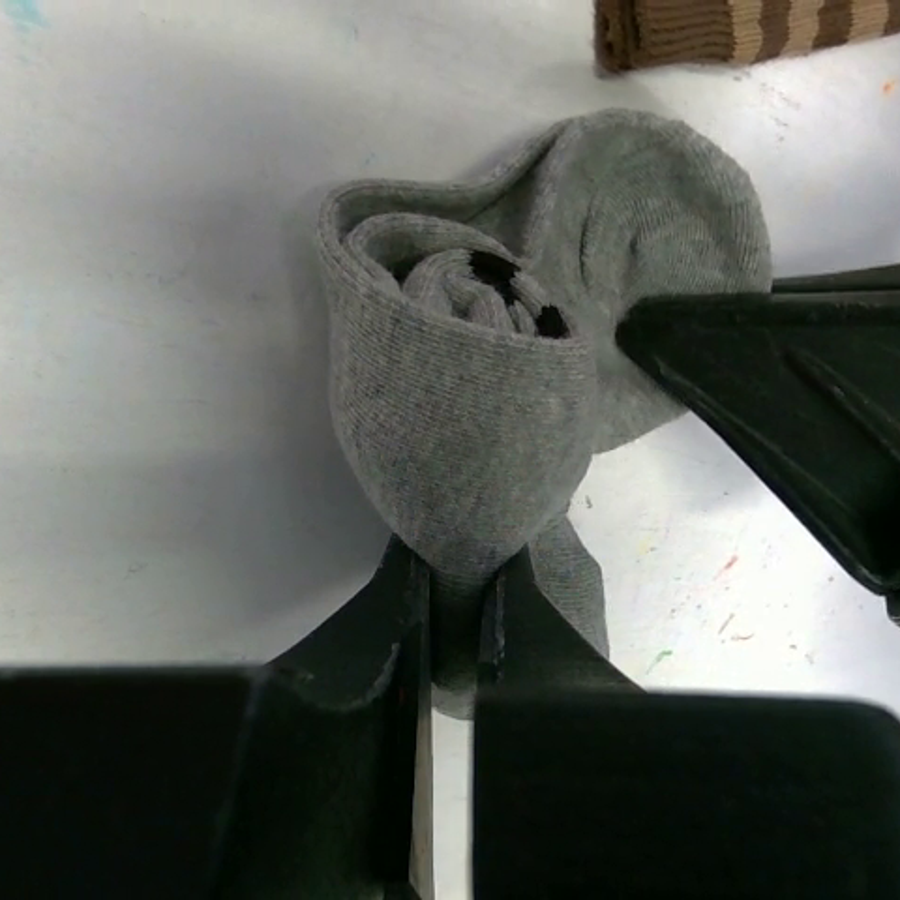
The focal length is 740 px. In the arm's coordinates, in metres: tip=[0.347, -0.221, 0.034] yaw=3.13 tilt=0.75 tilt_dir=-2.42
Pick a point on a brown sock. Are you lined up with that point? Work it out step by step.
Brown sock: at (640, 32)
Where the gripper would land if it went straight down: (414, 495)
Offset right in the image ≈ 0.044 m
Offset up in the image ≈ 0.095 m
Image right, in the arm's axes = (cos(yaw), sin(yaw)) = (cos(3.13), sin(3.13)) = (-1.000, 0.012)
Image up, in the arm's axes = (-sin(yaw), cos(yaw)) = (-0.012, -1.000)
Move = offset right × image right + offset up × image up = 0.044 × (-1.000, 0.012) + 0.095 × (-0.012, -1.000) = (-0.045, -0.094) m
New position = tip + move = (0.347, -0.221) + (-0.045, -0.094) = (0.302, -0.315) m
Distance to move = √((-0.045)² + (-0.094)²) = 0.104 m
Lined up (within 0.02 m)? 0.104 ≥ 0.02, so no
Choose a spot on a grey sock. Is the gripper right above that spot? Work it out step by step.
Grey sock: at (480, 379)
Where the gripper would land if it went straight down: (414, 495)
Offset right in the image ≈ -0.012 m (measured parallel to the ground, though from here the point appears right of the landing spot)
Offset up in the image ≈ 0.043 m
Image right, in the arm's axes = (cos(yaw), sin(yaw)) = (cos(3.13), sin(3.13)) = (-1.000, 0.012)
Image up, in the arm's axes = (-sin(yaw), cos(yaw)) = (-0.012, -1.000)
Move = offset right × image right + offset up × image up = -0.012 × (-1.000, 0.012) + 0.043 × (-0.012, -1.000) = (0.011, -0.043) m
New position = tip + move = (0.347, -0.221) + (0.011, -0.043) = (0.358, -0.264) m
Distance to move = √(0.011² + (-0.043)²) = 0.044 m
Lined up (within 0.02 m)? 0.044 ≥ 0.02, so no
